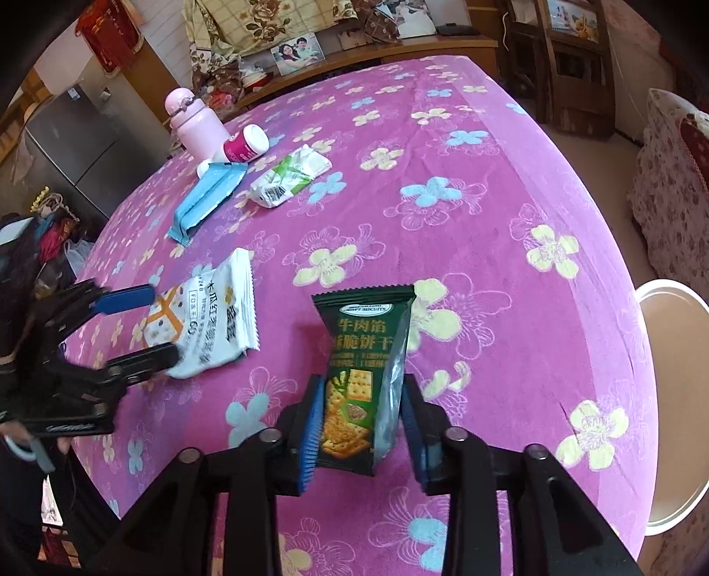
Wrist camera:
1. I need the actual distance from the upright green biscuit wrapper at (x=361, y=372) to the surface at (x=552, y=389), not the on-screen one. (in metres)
0.091 m
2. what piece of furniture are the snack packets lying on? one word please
table
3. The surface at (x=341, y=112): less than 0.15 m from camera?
no
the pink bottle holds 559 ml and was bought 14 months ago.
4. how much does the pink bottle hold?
559 ml
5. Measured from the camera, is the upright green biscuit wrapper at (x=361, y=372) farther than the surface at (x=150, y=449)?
no
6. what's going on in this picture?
a robot gripper is reaching around a packaged snack on a flowery cloth-covered table, with a few other packets and a bottle further back and another gripper off to the left.
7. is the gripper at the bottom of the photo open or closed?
partly open, around a packet
